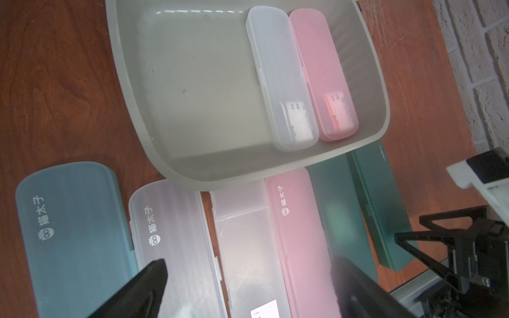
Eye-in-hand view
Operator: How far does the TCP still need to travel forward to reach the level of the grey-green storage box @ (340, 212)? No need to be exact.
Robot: 6 inches
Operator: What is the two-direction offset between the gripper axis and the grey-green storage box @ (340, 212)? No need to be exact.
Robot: Right: 5 inches, then down: 4 inches
